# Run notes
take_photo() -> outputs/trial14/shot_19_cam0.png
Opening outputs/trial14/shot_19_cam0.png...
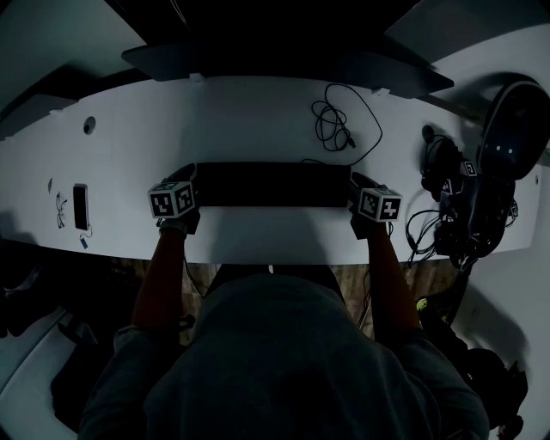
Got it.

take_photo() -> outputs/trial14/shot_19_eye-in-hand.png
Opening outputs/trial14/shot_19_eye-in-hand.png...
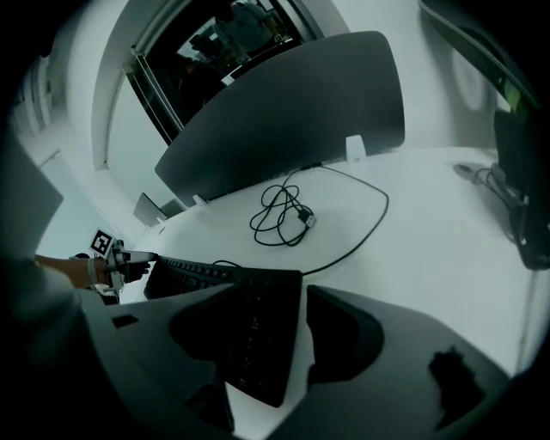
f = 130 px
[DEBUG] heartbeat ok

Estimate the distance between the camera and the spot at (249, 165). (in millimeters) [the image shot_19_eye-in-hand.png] Approx. 332 millimeters.
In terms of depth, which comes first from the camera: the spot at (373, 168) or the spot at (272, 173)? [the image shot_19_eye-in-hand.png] The spot at (373, 168).
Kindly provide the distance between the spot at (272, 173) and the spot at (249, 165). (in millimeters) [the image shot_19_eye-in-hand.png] Approx. 65 millimeters.
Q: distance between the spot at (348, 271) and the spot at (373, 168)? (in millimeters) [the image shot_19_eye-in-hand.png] Approx. 214 millimeters.
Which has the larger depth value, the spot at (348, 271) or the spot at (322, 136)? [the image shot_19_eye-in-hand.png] The spot at (322, 136).
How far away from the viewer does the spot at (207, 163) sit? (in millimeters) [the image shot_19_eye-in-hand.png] Approx. 348 millimeters.
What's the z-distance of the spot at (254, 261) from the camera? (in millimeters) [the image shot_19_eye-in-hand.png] Approx. 188 millimeters.
